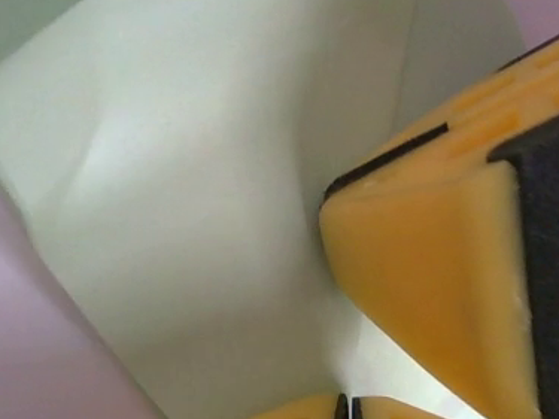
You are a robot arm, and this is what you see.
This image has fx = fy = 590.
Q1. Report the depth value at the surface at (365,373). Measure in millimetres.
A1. In this image, the depth of the surface at (365,373) is roughly 98 millimetres.

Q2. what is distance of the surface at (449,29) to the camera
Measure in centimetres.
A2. The distance between the lens and the surface at (449,29) is 11.1 centimetres.

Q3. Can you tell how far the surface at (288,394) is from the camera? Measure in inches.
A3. The surface at (288,394) lies at roughly 3.6 inches from the camera.

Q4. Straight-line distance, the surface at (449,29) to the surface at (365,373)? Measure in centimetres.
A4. The surface at (449,29) and the surface at (365,373) sit about 6.6 centimetres from each other.

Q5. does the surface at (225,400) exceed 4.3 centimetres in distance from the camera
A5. yes

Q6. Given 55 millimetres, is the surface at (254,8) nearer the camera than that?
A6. no

